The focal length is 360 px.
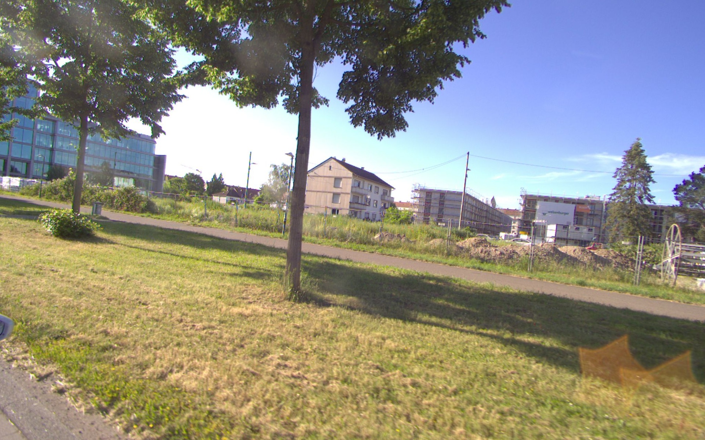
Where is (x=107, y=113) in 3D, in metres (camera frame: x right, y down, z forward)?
(-8.31, -3.77, 12.19)

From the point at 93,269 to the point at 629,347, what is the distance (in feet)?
33.0

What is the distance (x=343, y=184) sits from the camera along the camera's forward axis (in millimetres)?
66530

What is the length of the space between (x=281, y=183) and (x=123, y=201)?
4560 centimetres

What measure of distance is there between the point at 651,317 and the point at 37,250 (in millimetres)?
14480

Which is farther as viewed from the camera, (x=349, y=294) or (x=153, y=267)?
(x=153, y=267)

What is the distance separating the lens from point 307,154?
22.4 ft

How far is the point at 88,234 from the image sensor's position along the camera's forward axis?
1207 cm

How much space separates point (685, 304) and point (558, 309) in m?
6.35

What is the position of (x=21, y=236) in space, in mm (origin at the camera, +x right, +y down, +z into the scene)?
(-10555, 209, 11486)

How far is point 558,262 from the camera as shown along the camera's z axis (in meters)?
17.1

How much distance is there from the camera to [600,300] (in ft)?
33.2

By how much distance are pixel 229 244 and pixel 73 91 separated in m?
6.86

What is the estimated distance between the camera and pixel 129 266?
8.63m

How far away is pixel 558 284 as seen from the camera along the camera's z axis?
1263 centimetres

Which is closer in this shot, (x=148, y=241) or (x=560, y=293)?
(x=560, y=293)

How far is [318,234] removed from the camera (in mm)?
20827

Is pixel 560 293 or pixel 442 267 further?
pixel 442 267

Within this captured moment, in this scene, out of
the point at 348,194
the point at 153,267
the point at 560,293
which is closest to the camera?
the point at 153,267

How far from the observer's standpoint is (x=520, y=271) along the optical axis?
14.7 m

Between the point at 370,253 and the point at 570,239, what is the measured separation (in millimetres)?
74226

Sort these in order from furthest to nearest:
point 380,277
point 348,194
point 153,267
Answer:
point 348,194
point 380,277
point 153,267

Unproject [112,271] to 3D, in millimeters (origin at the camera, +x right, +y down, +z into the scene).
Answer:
(-5195, 869, 7801)
